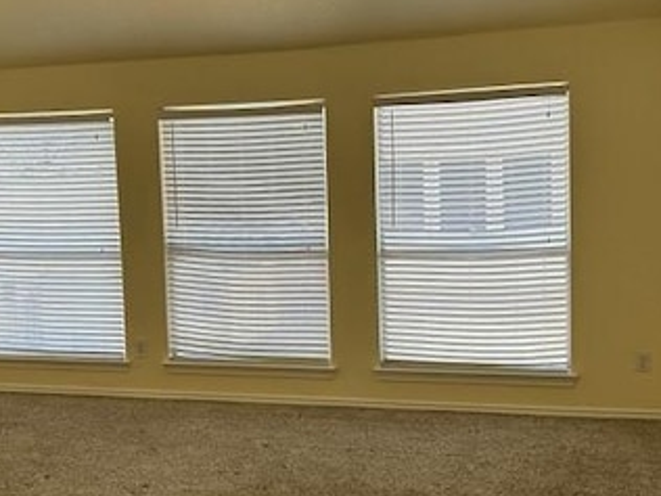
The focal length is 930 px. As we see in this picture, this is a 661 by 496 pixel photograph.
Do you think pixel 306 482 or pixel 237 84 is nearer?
pixel 306 482

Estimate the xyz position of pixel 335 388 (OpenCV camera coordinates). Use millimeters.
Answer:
(29, 905, 6001)

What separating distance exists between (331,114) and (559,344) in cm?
196

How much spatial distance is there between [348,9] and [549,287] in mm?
2005

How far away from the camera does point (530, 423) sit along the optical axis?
17.9ft

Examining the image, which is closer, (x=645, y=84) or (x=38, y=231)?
(x=645, y=84)

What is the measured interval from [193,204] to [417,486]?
2641 millimetres

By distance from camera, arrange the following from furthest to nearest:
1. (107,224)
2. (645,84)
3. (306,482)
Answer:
1. (107,224)
2. (645,84)
3. (306,482)

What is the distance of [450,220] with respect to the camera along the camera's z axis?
571 centimetres

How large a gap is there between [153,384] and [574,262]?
9.38ft

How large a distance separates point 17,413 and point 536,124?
369 cm

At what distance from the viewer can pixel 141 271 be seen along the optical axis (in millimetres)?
6276

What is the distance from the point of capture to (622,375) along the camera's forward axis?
553 cm

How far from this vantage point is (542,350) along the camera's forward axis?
222 inches

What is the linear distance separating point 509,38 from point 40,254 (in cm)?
347

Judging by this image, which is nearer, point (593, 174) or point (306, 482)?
point (306, 482)

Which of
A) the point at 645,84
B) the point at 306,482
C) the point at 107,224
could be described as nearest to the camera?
the point at 306,482

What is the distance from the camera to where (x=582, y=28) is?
5416mm

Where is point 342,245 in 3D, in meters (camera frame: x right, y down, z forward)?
(0.07, -0.01, 5.90)

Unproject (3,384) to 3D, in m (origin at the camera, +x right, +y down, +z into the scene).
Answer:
(-2.37, 0.98, 6.58)

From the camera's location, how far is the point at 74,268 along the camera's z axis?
254 inches

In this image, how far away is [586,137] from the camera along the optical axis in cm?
546

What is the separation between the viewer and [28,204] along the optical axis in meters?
6.48
